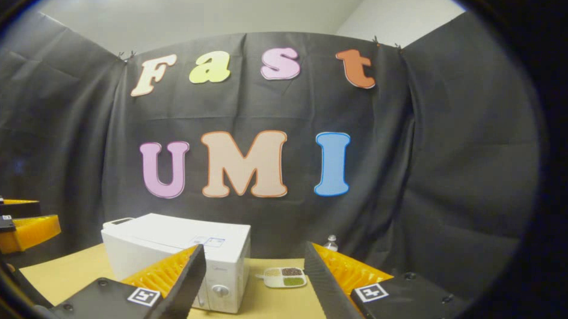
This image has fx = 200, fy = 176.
Q1. Locate a microwave with one point.
A1. (227, 266)

Q2. How far from the camera would you say pixel (393, 56) is? I need it in cm. Roughly is fine. Don't use digits.
A2. Eighty-eight centimetres.

